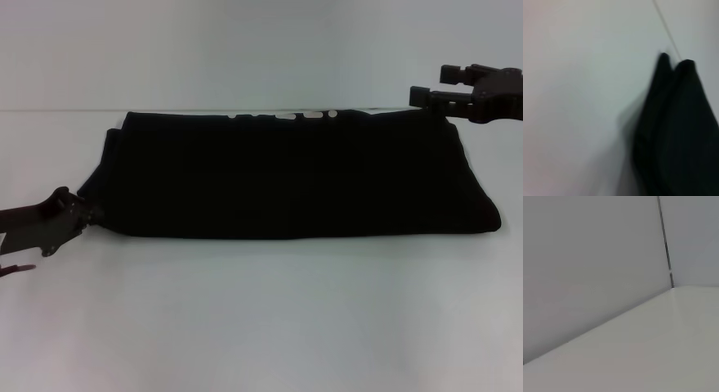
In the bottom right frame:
Q: Estimate, in the real 3D scene, the distance from the wall near (x=565, y=209) to the spot at pixel (x=717, y=253).
[A] 302 millimeters [B] 641 millimeters [C] 67 millimeters [D] 142 millimeters
A: [A]
Q: Let me know whether the wall near (x=565, y=209) is farther from the camera than 600 millimeters.
[A] Yes [B] No
A: [A]
Q: Estimate the real-world distance between the spot at pixel (x=686, y=251) and the spot at pixel (x=600, y=288).
[A] 373 millimeters [B] 195 millimeters
A: [B]
